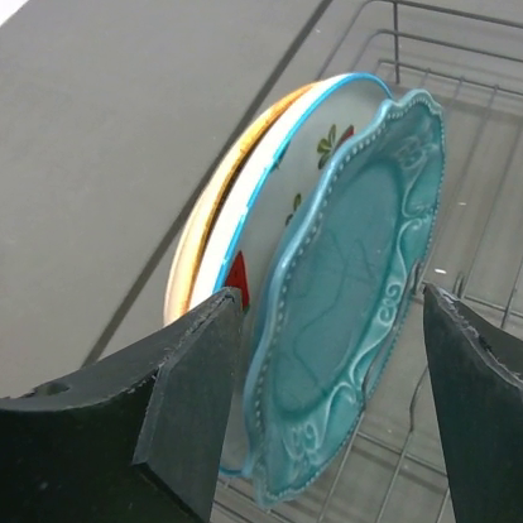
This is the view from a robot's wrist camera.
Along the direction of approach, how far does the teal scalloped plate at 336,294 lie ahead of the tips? approximately 64 mm
